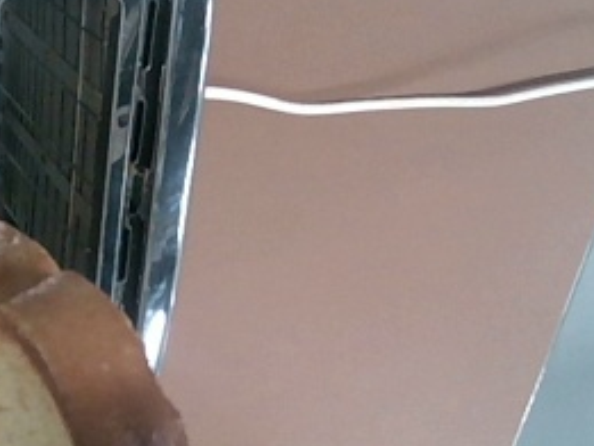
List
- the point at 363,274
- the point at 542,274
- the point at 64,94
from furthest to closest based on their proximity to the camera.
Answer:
the point at 542,274
the point at 363,274
the point at 64,94

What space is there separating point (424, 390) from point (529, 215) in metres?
0.173

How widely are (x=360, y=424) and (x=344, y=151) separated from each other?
26.8cm

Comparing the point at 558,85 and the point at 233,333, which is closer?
the point at 233,333

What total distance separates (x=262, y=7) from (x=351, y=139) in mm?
121

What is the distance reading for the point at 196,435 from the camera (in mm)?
637

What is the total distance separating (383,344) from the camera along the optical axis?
708 millimetres

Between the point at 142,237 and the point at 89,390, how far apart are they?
15.7 cm

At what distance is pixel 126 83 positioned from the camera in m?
0.266

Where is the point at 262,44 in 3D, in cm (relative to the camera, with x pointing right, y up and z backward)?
(-2.1, 10.3, -51.1)

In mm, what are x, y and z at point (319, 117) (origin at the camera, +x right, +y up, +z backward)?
(13, 66, -561)

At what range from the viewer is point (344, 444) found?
746 millimetres

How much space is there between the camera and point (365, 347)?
0.696m

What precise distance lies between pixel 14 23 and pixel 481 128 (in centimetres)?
44.0

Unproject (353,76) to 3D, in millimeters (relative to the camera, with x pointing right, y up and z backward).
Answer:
(34, 92, -561)

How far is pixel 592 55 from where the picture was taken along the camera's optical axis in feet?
2.235

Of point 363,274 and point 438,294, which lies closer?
point 363,274

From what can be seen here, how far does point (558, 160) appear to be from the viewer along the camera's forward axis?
72.0 centimetres

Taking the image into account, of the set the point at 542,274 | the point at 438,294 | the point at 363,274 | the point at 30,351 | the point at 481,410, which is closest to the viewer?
the point at 30,351

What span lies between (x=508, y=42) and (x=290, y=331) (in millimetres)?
251

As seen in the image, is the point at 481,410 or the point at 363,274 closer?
the point at 363,274

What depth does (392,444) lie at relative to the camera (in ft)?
2.579

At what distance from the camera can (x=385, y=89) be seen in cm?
58.1
